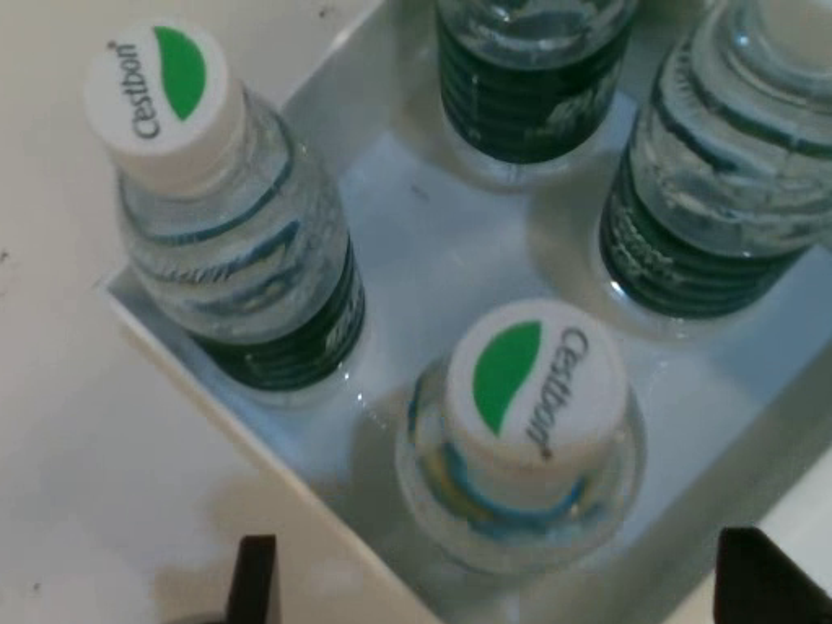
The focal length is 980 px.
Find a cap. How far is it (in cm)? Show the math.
Position in the image: (165, 101)
Endpoints: (104, 144), (232, 73)
Size in pixels = √((232 − 104)² + (144 − 73)²) = 146 px
Real size ≈ 3.0 cm
Distance = focal length × real size ÷ size in pixels = 980 × 3.0 ÷ 146 = 20.1 cm
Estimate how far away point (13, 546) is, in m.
0.389
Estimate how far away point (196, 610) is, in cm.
37.1
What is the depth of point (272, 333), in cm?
28.1
